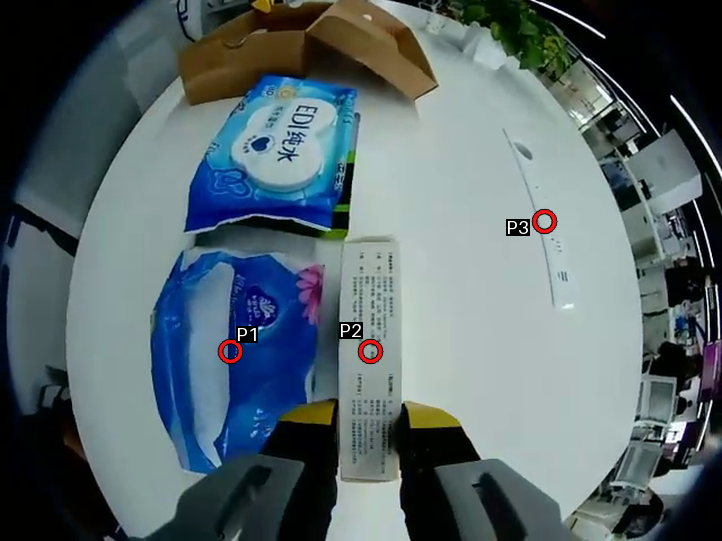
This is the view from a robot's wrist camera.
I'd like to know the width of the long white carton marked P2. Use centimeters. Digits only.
2.7

